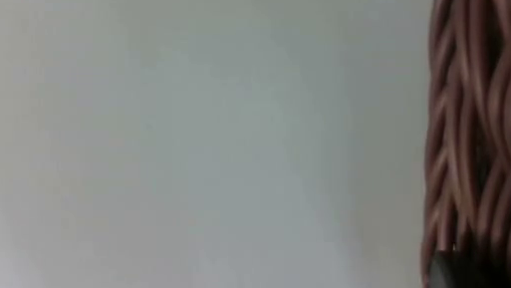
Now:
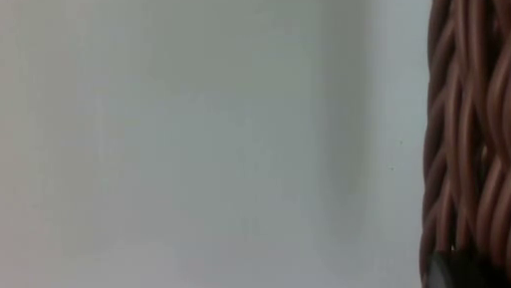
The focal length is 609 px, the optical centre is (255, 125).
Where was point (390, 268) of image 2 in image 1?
out of view
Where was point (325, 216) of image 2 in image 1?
out of view
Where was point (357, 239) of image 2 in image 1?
out of view
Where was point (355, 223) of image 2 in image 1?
out of view
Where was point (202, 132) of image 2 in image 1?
out of view
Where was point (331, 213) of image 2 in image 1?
out of view
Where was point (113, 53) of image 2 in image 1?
out of view
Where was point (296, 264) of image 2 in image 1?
out of view
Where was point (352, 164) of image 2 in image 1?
out of view
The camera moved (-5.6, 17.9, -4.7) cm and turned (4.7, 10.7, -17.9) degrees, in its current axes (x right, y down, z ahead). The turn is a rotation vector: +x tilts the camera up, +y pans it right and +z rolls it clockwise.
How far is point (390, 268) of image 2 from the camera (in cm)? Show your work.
In image 1: out of view, so can't triangulate
Depth by eye ≈ 35.3 cm
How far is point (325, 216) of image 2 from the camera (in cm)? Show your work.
In image 1: out of view, so can't triangulate
Depth by eye ≈ 32.4 cm
